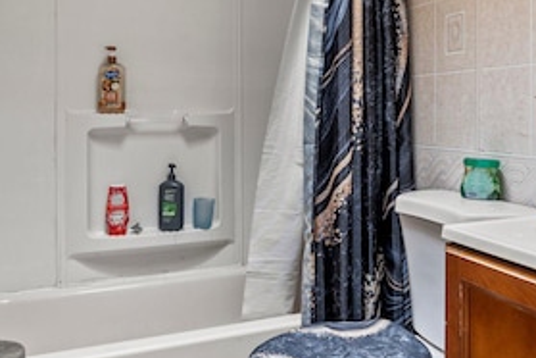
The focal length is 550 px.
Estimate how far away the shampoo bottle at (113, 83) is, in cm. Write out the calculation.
Edges: (111, 45), (111, 114)
True span ≈ 28.9 cm
Span in the image = 114 − 45 = 69 px
Depth = focal length × true span / span in the image = 550 × 28.9 / 69 = 230.4 cm
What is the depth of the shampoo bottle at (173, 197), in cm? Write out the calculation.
Edges: (172, 162), (170, 232)
True span ≈ 30.5 cm
Span in the image = √((172 − 170)² + (232 − 162)²) = 70 px
Depth = focal length × true span / span in the image = 550 × 30.5 / 70 = 239.6 cm
